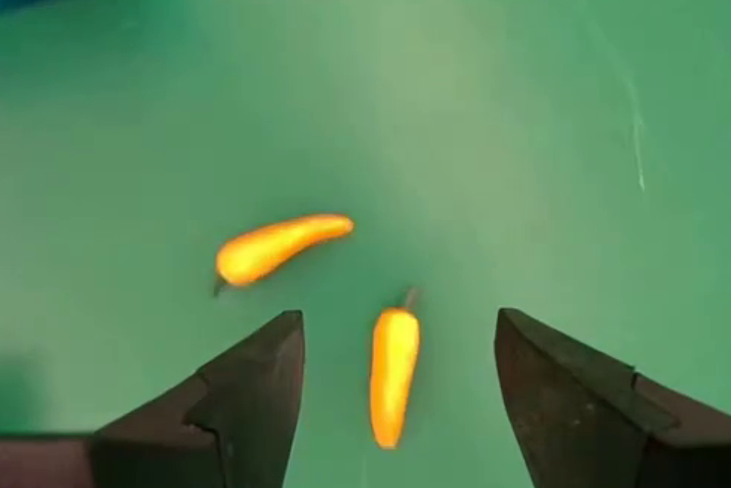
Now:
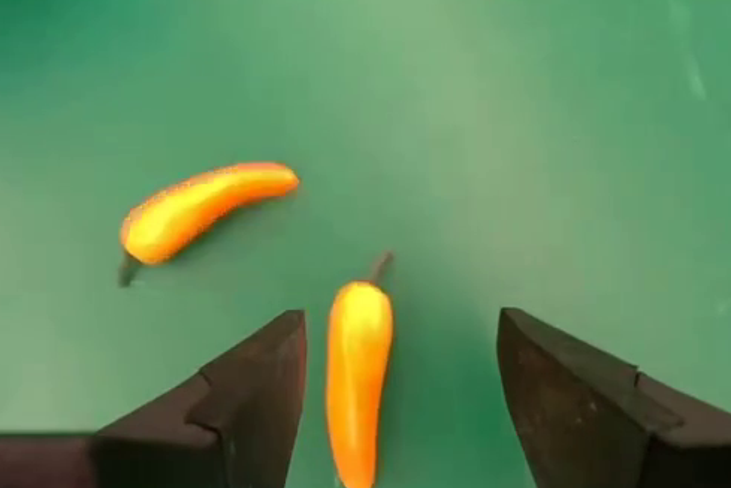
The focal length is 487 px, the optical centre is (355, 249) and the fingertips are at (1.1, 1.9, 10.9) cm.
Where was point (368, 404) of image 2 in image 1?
[399, 394]
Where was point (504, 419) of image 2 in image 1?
[504, 419]
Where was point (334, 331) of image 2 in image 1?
[377, 343]
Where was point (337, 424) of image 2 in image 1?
[377, 403]
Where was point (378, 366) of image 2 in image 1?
[408, 368]
